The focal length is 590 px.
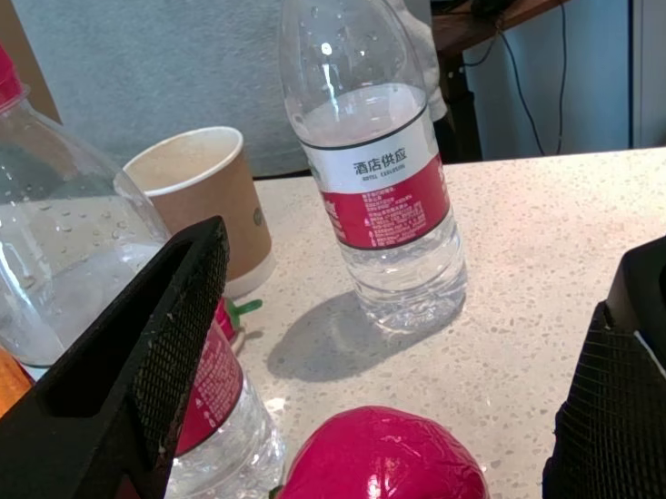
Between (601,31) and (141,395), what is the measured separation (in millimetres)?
1566

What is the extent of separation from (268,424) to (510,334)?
0.432 feet

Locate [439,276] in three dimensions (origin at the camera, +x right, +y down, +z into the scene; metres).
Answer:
(0.058, 0.015, 0.312)

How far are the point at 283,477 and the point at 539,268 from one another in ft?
0.60

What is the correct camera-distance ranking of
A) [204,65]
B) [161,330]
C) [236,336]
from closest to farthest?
[161,330] → [236,336] → [204,65]

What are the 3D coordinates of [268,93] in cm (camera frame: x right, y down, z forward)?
(-5.7, -14.1, 54.8)

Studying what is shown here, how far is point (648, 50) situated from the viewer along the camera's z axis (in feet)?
4.56

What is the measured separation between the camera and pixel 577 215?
1.180 feet

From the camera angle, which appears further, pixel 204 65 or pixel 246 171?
pixel 204 65

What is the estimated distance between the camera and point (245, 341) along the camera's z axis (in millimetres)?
362

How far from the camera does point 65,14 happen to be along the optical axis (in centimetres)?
54.8

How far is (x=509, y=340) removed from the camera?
29.8 cm

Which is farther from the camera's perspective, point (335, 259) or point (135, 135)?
point (135, 135)

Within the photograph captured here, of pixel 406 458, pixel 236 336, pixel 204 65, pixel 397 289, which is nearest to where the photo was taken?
pixel 406 458

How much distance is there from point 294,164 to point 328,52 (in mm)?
341

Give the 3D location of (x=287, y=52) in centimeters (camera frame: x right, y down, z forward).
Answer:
(-1.9, -8.4, 25.7)

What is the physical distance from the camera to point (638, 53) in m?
1.40

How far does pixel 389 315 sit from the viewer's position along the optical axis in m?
0.32

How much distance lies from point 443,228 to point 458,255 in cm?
2.7

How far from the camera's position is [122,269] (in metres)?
0.20

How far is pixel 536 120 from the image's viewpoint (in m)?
1.57

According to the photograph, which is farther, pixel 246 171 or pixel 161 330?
pixel 246 171

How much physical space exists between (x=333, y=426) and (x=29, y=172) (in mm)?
123
